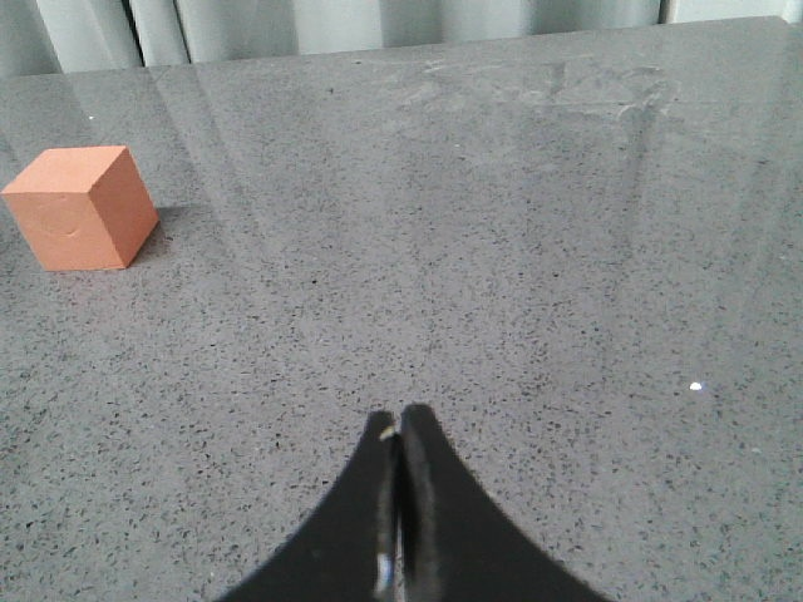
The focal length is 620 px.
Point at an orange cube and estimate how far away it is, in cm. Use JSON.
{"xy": [79, 203], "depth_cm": 38.6}
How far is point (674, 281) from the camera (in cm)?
35.8
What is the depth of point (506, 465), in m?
0.275
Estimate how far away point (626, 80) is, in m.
0.575
